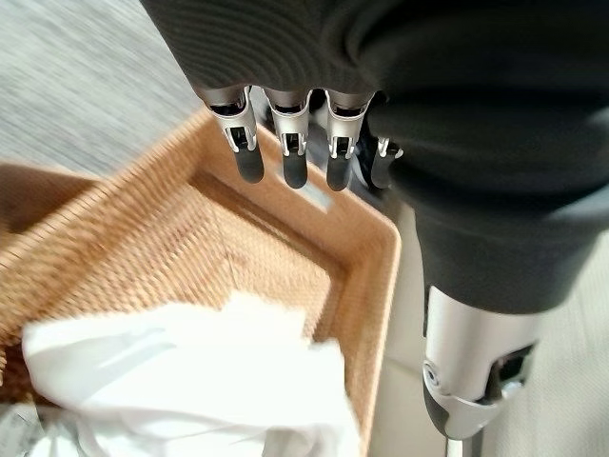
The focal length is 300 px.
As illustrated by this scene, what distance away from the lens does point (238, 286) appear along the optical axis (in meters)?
0.351

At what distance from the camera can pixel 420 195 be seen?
0.219 feet

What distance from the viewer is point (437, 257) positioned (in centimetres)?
7.4

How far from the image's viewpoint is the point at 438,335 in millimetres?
87

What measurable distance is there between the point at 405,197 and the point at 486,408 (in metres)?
0.072

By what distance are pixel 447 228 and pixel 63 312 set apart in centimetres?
30.6

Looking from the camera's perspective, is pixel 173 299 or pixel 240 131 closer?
pixel 240 131

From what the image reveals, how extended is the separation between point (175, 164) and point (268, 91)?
8.94 inches

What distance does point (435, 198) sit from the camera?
0.064 metres

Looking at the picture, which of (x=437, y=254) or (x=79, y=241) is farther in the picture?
(x=79, y=241)

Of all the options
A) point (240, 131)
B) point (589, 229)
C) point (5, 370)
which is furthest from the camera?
point (5, 370)

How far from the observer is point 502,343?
7.7 cm

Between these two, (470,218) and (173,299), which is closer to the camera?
(470,218)

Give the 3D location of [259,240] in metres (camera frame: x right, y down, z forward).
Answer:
(-0.069, -0.007, 0.397)

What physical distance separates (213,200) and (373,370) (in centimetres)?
27.4

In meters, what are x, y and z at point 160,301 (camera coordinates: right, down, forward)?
(-0.147, 0.054, 0.292)

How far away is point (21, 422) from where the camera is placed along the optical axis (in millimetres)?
205

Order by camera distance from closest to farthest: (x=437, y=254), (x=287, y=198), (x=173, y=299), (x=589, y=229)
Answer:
(x=589, y=229)
(x=437, y=254)
(x=173, y=299)
(x=287, y=198)

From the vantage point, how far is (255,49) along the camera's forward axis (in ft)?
0.232

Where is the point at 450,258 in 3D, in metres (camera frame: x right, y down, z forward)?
(0.033, 0.003, 0.071)

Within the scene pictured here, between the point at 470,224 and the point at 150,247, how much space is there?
0.318 meters

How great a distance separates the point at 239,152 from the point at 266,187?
0.246 m

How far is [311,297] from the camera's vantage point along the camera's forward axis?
40.1cm
